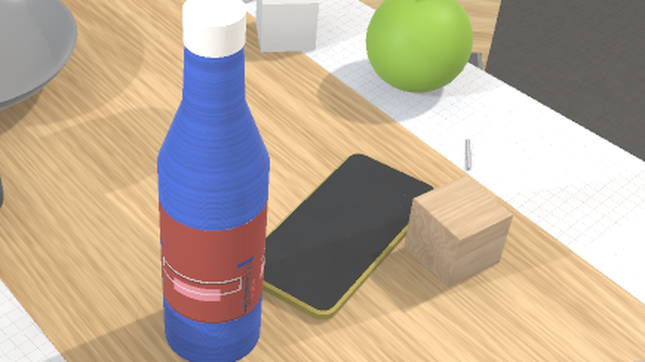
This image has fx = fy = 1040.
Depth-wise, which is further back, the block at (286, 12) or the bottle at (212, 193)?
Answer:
block
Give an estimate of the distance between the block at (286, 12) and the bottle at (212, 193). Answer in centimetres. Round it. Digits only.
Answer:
35
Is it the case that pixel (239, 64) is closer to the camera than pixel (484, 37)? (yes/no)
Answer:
yes
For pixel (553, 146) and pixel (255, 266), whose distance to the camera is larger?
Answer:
pixel (553, 146)
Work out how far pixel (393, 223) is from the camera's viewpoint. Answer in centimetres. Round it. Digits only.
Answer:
71
